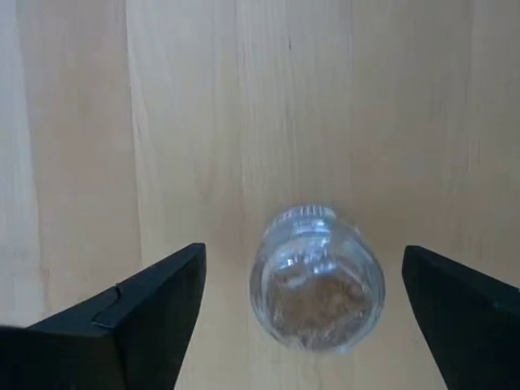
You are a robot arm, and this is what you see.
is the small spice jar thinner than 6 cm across Yes
